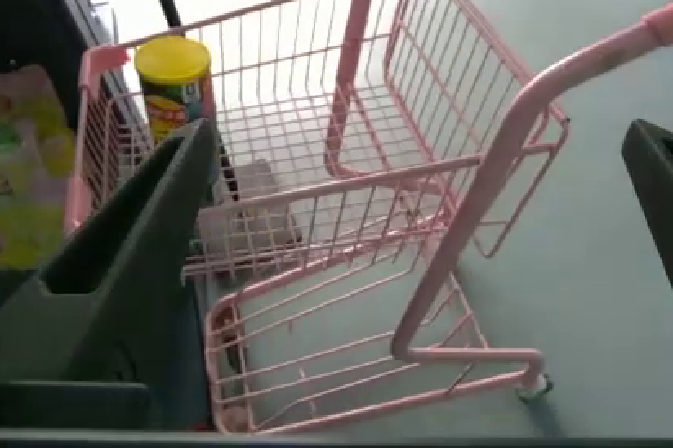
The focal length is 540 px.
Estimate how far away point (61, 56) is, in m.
0.73
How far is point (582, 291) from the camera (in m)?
1.32
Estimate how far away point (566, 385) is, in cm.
118.4
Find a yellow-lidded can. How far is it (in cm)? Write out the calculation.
Pixel: (173, 59)
Endpoints: (143, 93), (210, 77)
Size in the image = √((210 - 143)² + (93 - 77)²) = 69 px
Real size ≈ 6.2 cm
Depth = focal length × real size / size in the image = 540 × 6.2 / 69 = 48.5 cm
